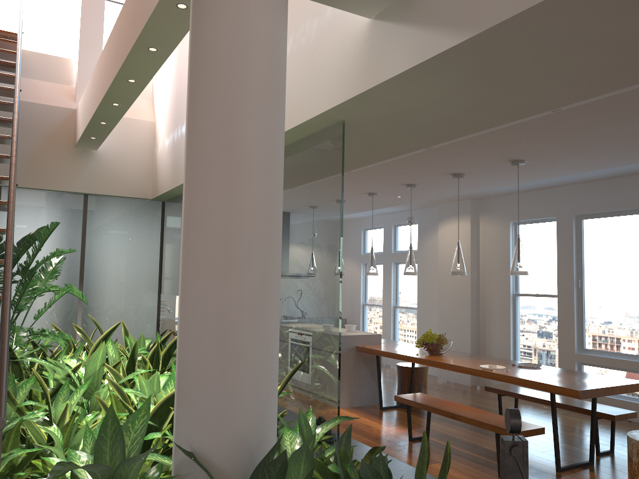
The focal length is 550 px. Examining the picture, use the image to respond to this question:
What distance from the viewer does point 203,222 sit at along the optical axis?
1.69 m

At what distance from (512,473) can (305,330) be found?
1.25m

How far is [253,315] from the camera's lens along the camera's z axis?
5.51 feet

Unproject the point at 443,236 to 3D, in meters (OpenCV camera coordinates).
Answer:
(1.93, -0.05, 8.61)

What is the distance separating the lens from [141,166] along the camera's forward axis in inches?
226

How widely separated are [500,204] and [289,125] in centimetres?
552

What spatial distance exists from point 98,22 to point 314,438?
17.1 ft

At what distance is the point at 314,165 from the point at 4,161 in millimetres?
2009

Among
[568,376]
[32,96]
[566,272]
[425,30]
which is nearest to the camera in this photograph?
[425,30]

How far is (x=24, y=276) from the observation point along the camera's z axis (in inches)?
157

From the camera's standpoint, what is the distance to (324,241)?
2.91 meters

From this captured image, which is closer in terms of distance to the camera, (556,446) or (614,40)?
(614,40)

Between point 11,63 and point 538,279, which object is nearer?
point 11,63

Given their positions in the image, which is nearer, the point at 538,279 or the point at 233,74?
the point at 233,74

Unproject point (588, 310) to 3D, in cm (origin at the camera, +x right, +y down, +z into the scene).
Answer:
(323, 85, 665)

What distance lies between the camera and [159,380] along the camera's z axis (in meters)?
3.23

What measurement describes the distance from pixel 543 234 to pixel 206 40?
21.3 ft

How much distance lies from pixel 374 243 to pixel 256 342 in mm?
8950

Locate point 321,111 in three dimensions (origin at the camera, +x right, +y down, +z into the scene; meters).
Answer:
(0.01, -0.63, 2.72)

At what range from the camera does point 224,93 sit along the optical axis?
5.59ft

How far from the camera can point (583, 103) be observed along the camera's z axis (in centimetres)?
310

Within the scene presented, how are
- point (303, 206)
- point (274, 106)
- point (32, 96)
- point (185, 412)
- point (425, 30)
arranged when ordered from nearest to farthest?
1. point (185, 412)
2. point (274, 106)
3. point (425, 30)
4. point (303, 206)
5. point (32, 96)

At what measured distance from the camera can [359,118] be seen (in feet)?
9.13
